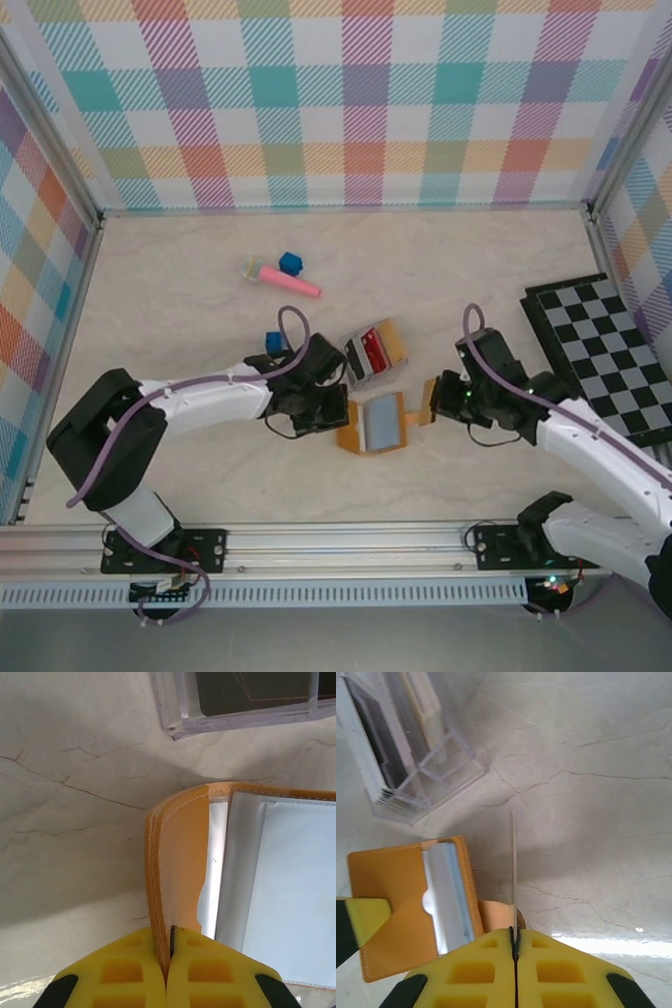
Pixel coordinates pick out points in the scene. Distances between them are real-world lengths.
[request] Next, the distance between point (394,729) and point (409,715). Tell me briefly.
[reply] Roughly 1.2cm in a straight line.
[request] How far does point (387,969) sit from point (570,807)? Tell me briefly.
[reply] They're about 18.8cm apart.
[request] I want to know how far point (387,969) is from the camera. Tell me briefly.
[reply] Its depth is about 21.9cm.
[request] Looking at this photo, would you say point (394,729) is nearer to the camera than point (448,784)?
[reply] Yes.
